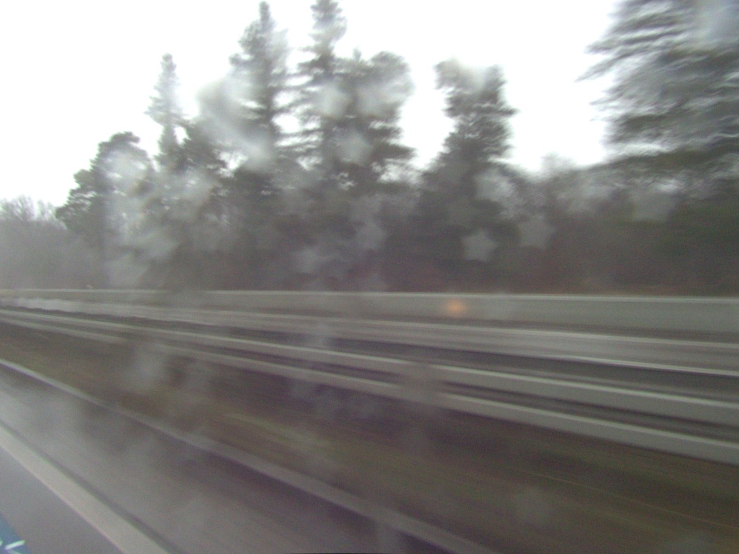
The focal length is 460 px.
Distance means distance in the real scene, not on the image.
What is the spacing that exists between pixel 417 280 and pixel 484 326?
69 centimetres

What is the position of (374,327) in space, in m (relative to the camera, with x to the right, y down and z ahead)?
(0.04, 0.44, 4.18)

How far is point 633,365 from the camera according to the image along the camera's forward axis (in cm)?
340

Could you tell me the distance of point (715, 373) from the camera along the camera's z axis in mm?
3149

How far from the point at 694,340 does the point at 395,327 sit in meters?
2.03

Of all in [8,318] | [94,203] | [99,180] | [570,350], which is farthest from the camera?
[94,203]

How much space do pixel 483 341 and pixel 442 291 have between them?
0.49m

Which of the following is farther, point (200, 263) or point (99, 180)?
point (99, 180)

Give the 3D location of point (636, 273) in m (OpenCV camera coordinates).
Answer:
(1.61, -0.02, 2.88)

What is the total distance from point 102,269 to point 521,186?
67769mm

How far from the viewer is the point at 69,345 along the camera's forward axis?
1005cm

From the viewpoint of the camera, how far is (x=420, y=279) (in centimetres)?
383

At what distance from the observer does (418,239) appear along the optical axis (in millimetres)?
33681

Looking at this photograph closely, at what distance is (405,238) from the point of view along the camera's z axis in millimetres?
32973

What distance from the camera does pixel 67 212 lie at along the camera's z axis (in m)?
69.2

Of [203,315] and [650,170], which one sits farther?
[650,170]

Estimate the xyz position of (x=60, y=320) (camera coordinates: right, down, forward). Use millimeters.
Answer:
(-5851, 794, 8412)

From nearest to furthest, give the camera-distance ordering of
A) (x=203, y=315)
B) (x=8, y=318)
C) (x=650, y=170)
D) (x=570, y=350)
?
(x=570, y=350) → (x=203, y=315) → (x=8, y=318) → (x=650, y=170)

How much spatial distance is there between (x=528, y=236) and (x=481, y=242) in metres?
3.26

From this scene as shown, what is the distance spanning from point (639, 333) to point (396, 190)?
98.9 ft

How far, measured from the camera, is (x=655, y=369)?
3.31 metres

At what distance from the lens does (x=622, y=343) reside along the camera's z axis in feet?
9.83

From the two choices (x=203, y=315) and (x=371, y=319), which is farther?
(x=203, y=315)
